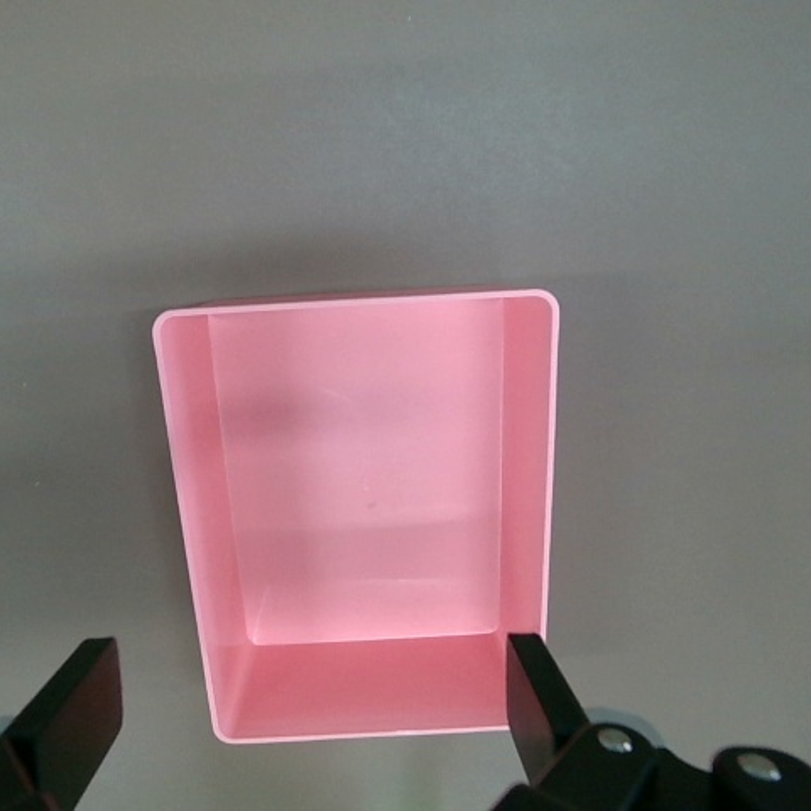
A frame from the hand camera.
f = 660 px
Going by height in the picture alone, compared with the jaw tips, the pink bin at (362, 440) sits higher.
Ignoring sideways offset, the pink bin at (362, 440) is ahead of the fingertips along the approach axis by 13.8 inches.
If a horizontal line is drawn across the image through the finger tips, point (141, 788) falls below it.
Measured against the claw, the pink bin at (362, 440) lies right.
